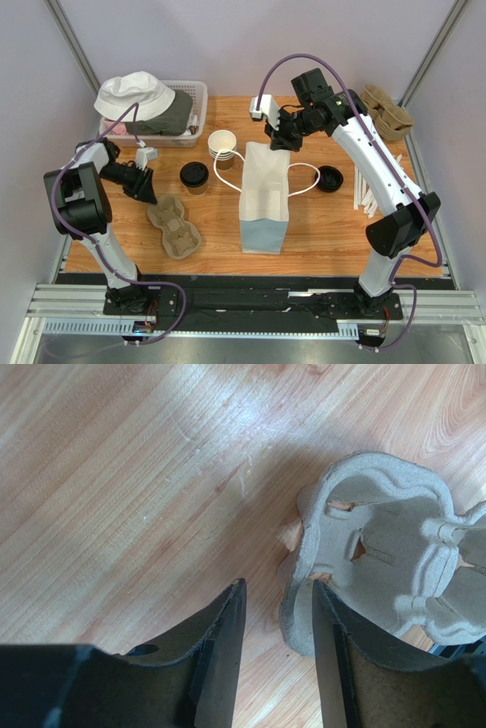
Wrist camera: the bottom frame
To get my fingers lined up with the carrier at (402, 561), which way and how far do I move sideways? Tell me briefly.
The side-to-side move that centers the gripper on the carrier at (402, 561) is 6.8 centimetres right.
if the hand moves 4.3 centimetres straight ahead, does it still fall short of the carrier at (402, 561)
no
